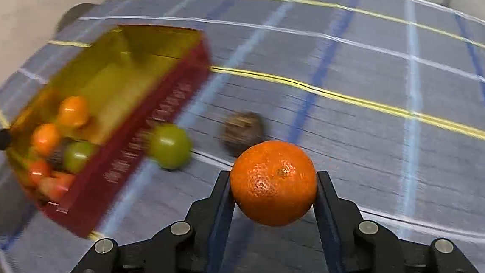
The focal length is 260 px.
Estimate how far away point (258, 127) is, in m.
0.203
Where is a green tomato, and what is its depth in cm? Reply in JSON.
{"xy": [169, 147], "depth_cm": 18.7}
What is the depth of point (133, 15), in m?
0.458
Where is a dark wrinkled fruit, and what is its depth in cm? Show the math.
Pixel: (244, 130)
Edges: (221, 143), (263, 118)
Size in the image = sqrt((263 - 221)**2 + (143 - 118)**2) = 49 px
Physical size ~ 3.9 cm
Depth = focal length * physical size / size in the image = 260 * 3.9 / 49 = 20.7 cm
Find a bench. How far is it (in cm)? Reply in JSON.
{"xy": [423, 163], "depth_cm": 19.0}
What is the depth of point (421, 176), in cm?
18.1
